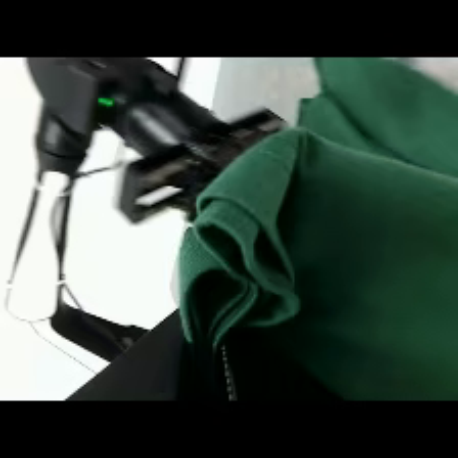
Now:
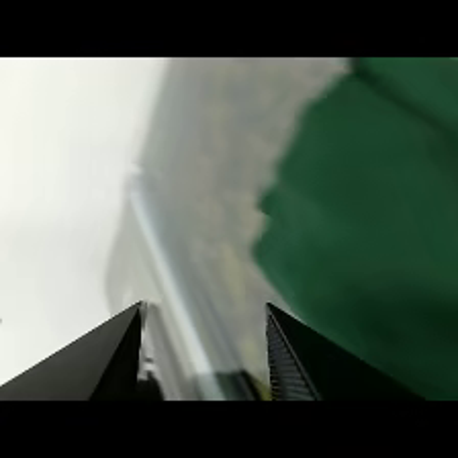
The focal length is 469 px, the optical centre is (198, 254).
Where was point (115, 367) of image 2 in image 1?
on the gripper
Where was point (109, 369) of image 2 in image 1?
on the gripper
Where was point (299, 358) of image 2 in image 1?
on the gripper
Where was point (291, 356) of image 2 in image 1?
on the gripper
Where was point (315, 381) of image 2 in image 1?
on the gripper
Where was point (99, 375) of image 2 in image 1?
on the gripper
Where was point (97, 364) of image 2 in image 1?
on the gripper
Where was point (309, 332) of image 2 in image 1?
on the gripper
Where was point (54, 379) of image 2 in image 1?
on the gripper
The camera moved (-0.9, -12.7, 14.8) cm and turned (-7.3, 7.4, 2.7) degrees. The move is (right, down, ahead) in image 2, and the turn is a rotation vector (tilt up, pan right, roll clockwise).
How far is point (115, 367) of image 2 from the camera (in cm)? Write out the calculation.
Same point in image 1: it moves with the camera, so can't triangulate
Estimated depth: about 12.9 cm
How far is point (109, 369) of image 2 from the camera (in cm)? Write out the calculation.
Same point in image 1: it moves with the camera, so can't triangulate
Estimated depth: about 12.4 cm
